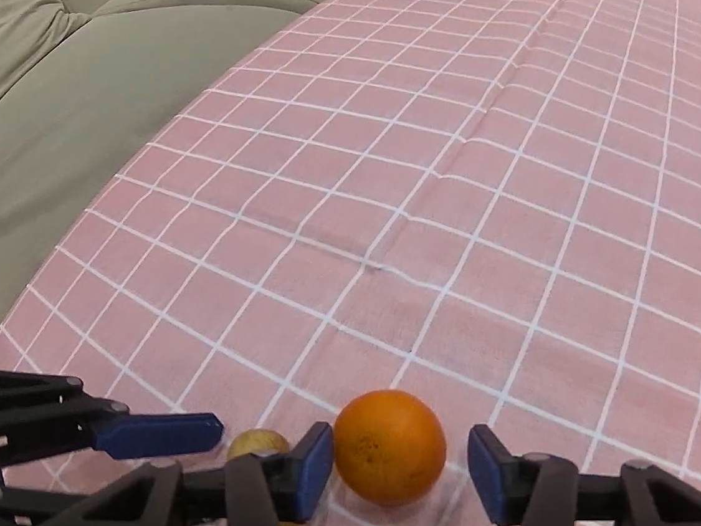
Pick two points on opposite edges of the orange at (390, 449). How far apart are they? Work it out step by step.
Actual span ~ 4.3 cm
Edge pixels: (387, 389), (393, 506)
Apparent span = sqrt((393 - 387)**2 + (506 - 389)**2) = 117 px
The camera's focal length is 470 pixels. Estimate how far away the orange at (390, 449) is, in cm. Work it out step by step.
Depth = focal length * actual span / apparent span = 470 * 4.3 / 117 = 17.3 cm
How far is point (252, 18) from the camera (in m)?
0.47
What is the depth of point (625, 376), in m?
0.20
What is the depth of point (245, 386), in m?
0.21
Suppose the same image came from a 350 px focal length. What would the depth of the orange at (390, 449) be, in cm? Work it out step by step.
Depth = focal length * actual span / apparent span = 350 * 4.3 / 117 = 12.9 cm
